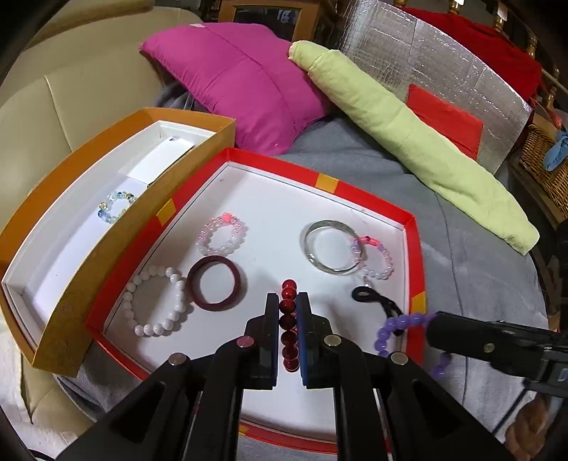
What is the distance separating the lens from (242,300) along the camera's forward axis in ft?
0.566

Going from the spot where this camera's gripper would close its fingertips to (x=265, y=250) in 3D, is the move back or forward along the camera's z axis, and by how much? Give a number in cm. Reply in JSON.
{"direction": "forward", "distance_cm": 7.5}

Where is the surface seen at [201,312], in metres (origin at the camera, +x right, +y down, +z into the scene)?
(-0.066, 0.056, 0.161)

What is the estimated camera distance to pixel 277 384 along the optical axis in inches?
5.38

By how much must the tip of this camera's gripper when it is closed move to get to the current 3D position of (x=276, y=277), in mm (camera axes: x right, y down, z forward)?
(-6, -4, 60)

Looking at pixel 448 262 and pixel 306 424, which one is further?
pixel 448 262

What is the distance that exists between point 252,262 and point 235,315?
0.052 metres

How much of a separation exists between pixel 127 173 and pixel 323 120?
39.3 cm

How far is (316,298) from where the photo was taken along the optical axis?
0.183m

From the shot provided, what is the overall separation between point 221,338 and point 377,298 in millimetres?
139

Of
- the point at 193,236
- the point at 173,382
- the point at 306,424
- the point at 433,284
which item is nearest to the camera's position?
the point at 173,382

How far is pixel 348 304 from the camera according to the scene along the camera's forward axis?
183mm

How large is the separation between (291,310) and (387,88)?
104.3 centimetres

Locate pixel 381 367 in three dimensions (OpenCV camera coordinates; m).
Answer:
(0.037, 0.047, 0.066)

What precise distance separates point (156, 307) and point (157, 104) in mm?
380

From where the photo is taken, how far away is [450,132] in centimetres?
63.7

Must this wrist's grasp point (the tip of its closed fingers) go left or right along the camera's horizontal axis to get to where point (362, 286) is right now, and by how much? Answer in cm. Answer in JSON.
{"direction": "right", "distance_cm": 7.6}

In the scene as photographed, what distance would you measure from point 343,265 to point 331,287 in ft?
0.096

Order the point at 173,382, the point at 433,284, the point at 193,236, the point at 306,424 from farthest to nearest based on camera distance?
the point at 433,284 → the point at 193,236 → the point at 306,424 → the point at 173,382

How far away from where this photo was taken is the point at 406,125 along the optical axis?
33.7 centimetres

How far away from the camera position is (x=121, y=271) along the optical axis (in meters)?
0.149

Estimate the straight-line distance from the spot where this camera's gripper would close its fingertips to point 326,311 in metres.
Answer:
0.064

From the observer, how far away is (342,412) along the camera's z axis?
0.153ft

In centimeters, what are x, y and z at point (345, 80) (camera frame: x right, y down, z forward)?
(11.5, -29.8, 30.6)

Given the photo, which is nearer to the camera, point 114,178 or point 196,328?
point 196,328

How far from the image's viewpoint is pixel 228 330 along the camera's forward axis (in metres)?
0.157

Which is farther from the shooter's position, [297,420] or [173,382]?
[297,420]
